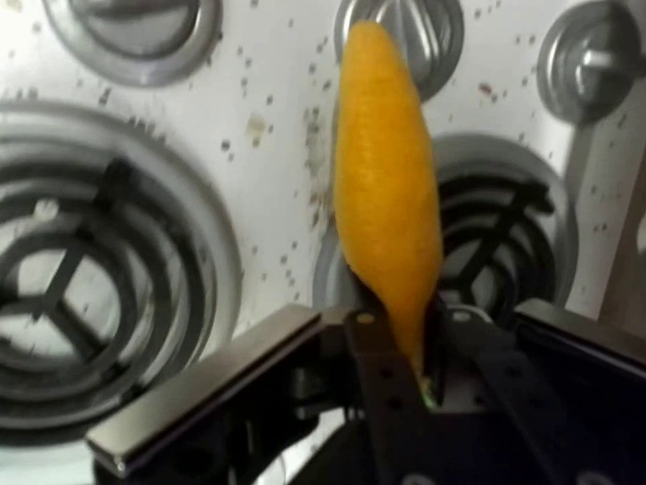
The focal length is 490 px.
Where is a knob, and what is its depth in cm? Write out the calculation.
Position in the image: (593, 61)
Endpoints: (538, 87), (640, 37)
Apparent size = sqrt((640 - 538)^2 + (87 - 37)^2) = 114 px
Actual size ≈ 5.2 cm
Depth = focal length * actual size / apparent size = 490 * 5.2 / 114 = 22.4 cm
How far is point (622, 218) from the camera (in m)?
0.27
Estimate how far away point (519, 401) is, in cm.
8.9
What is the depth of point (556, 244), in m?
0.25
